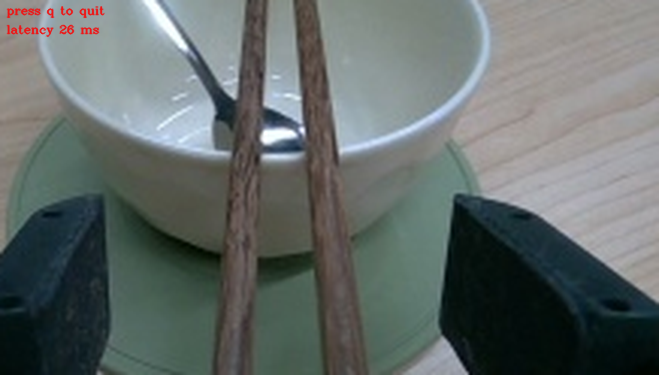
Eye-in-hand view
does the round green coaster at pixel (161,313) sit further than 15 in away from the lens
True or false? false
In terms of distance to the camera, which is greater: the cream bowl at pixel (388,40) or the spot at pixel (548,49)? the spot at pixel (548,49)
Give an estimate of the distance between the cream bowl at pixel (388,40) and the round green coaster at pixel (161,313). 4.5 in
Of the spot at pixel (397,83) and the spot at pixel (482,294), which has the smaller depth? the spot at pixel (482,294)
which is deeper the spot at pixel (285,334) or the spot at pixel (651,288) the spot at pixel (651,288)
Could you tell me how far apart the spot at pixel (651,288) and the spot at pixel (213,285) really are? 5.3 in
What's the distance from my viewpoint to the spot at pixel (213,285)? 7.6 in
